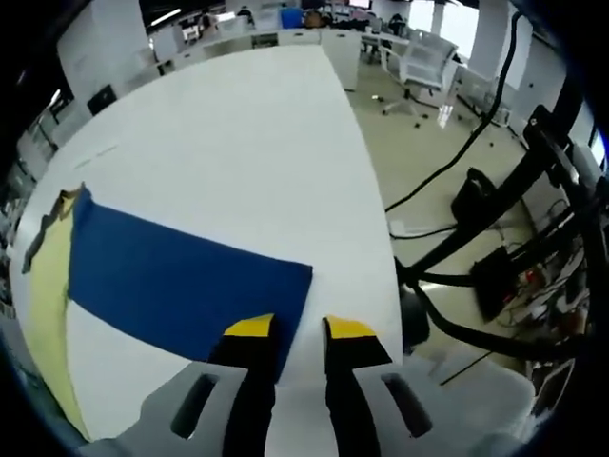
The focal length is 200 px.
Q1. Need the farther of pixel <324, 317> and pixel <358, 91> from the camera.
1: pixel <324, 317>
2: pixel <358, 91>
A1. 2

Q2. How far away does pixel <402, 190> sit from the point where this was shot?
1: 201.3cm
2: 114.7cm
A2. 2

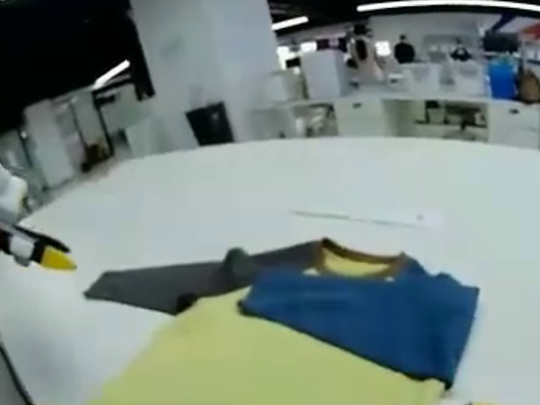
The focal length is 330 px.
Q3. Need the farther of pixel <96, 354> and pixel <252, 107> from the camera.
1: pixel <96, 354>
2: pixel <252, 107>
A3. 2

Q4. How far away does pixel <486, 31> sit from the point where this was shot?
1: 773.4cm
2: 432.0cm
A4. 2

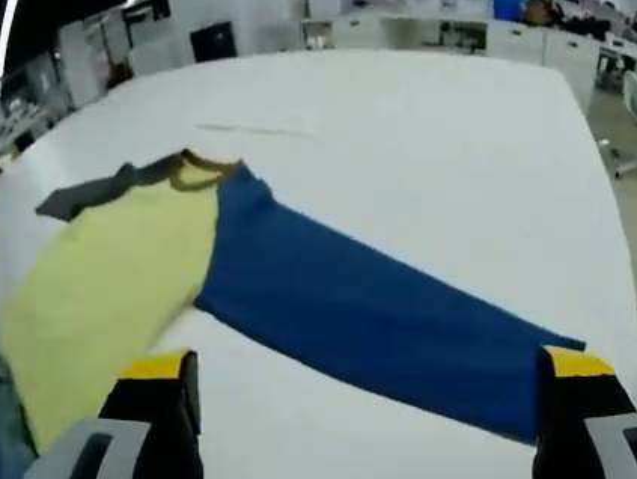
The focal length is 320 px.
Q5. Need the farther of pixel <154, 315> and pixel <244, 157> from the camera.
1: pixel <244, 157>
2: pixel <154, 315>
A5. 1

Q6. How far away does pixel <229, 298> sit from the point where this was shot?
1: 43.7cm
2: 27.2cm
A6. 2

